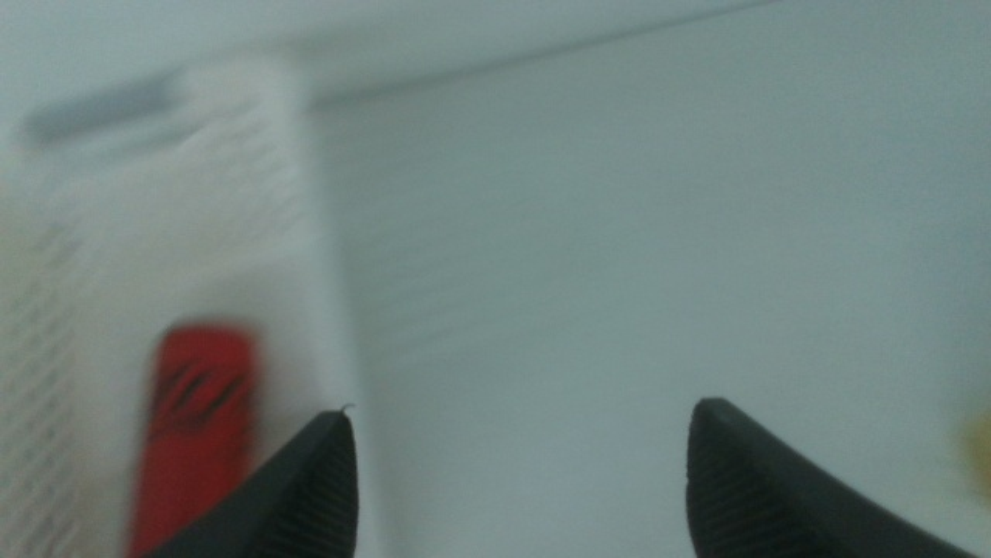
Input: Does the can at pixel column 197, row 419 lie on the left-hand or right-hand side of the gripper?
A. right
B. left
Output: B
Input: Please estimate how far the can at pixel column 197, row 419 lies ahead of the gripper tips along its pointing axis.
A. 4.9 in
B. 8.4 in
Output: B
